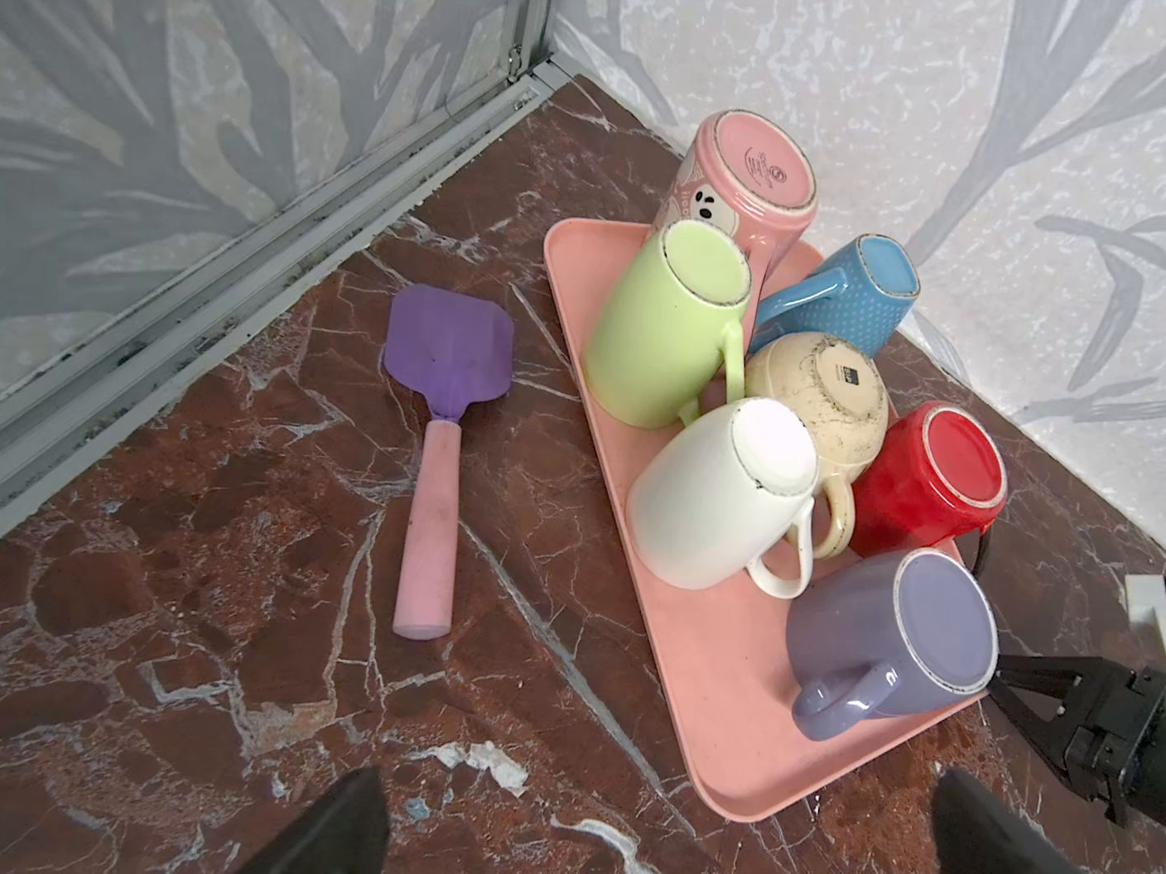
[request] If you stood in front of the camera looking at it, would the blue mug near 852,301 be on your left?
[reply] yes
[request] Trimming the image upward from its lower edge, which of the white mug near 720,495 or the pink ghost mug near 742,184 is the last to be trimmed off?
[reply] the pink ghost mug
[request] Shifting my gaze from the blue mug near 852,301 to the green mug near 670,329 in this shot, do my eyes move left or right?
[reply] left
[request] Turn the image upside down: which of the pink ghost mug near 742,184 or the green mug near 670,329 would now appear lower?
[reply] the pink ghost mug
